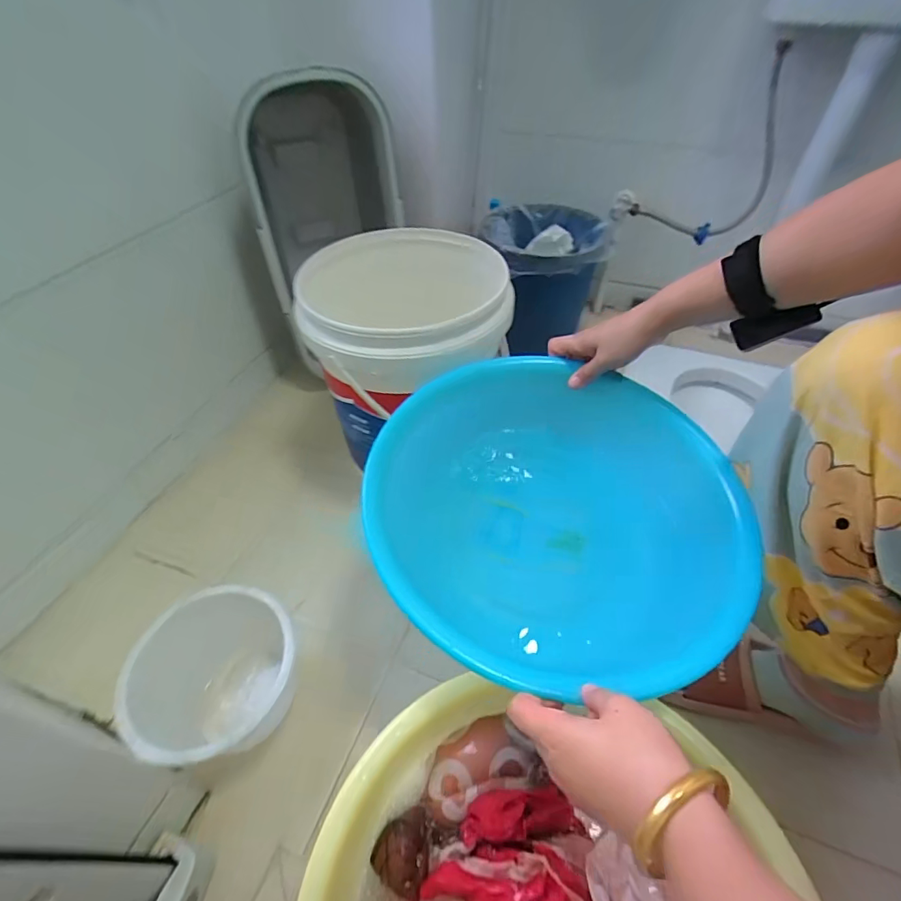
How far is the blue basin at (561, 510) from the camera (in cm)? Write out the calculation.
Endpoints: (363, 529), (759, 529)
Actual span ≈ 41.7 cm
Span in the image = 759 − 363 = 396 px
Focal length ≈ 460 px
Depth = focal length × actual span / span in the image = 460 × 41.7 / 396 = 48.4 cm
